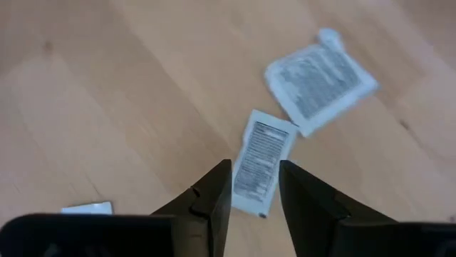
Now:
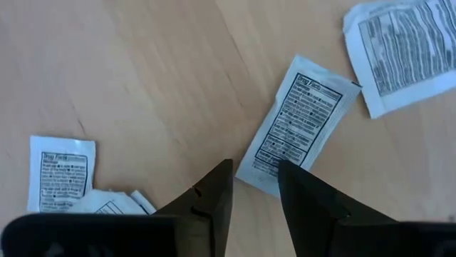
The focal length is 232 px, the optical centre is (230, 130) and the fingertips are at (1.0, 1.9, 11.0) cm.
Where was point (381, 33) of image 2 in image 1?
[292, 78]
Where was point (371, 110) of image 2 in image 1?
[304, 132]
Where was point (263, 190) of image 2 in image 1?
[244, 210]
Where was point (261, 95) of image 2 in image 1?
[225, 142]
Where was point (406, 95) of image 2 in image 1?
[323, 114]
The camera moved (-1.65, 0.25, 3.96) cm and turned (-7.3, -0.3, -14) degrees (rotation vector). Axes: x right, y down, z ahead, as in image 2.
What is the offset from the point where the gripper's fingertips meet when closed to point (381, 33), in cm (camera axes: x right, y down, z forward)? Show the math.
In image 1: (292, 78)
Lens distortion: small
Corrected for the turn = (292, 78) rotated by (7.3, 0.3, 14) degrees = (310, 64)
Parallax in x = 310 - 381 = -71 px
Pixels from centre = 310 - 230 = 80 px
Depth = (focal length * move right - pixels from centre * move ahead) / parallax = (232 * (-1.65) - 80 * 3.96) / (-71) = (-382.8 - 316.8) / (-71) = -699.6 / (-71) = 9.9 cm
Right of the camera = (x - centre x) * depth / focal length = (381 - 230) * 9.9 / 232 = 6.4 cm
Down from the camera = (y - centre y) * depth / focal length = (33 - 130) * 9.9 / 232 = -4.1 cm
Offset = (right, down, depth) - fingertips = (6.4, -4.1, 9.9) - (1.0, 1.9, 11.0) = (5.4, -6.0, -1.1) cm
Between the fingers? no
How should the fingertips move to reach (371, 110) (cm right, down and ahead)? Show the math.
In image 1: (304, 132)
Lens distortion: small
Corrected for the turn = (304, 132) rotated by (7.3, 0.3, 14) degrees = (306, 121)
Parallax in x = 306 - 371 = -65 px
Pixels from centre = 306 - 230 = 76 px
Depth = (focal length * move right - pixels from centre * move ahead) / parallax = (232 * (-1.65) - 76 * 3.96) / (-65) = (-382.8 - 300.96) / (-65) = -683.76 / (-65) = 10.5 cm
Right of the camera = (x - centre x) * depth / focal length = (371 - 230) * 10.5 / 232 = 6.4 cm
Down from the camera = (y - centre y) * depth / focal length = (110 - 130) * 10.5 / 232 = -0.9 cm
Offset = (right, down, depth) - fingertips = (6.4, -0.9, 10.5) - (1.0, 1.9, 11.0) = (5.4, -2.8, -0.5) cm
Between the fingers? no
